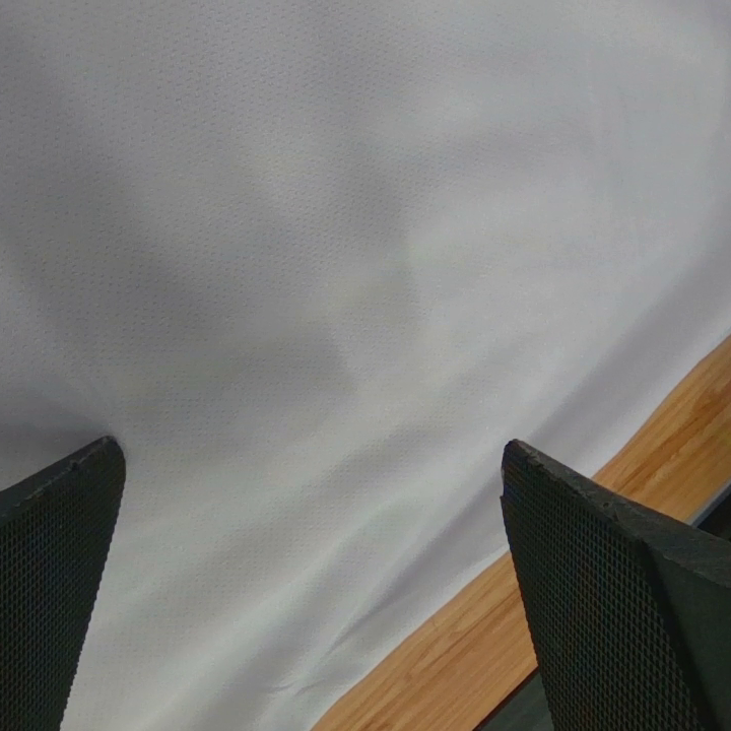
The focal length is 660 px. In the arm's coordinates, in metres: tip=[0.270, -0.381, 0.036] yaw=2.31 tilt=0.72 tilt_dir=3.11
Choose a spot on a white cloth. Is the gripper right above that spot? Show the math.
White cloth: at (319, 242)
Spot straight below the gripper: (259, 414)
Gap right in the picture ≈ 0.016 m
Gap up in the picture ≈ 0.043 m
Picture right, in the arm's axes = (cos(yaw), sin(yaw)) = (cos(2.31), sin(2.31)) = (-0.674, 0.739)
Picture up, in the arm's axes = (-sin(yaw), cos(yaw)) = (-0.739, -0.674)
Move = gap right × picture right + gap up × picture up = 0.016 × (-0.674, 0.739) + 0.043 × (-0.739, -0.674) = (-0.043, -0.017) m
Goal = tip + move = (0.270, -0.381) + (-0.043, -0.017) = (0.227, -0.398) m
Length of the move = √((-0.043)² + (-0.017)²) = 0.046 m
Lined up (within 0.02 m)? 0.046 ≥ 0.02, so no
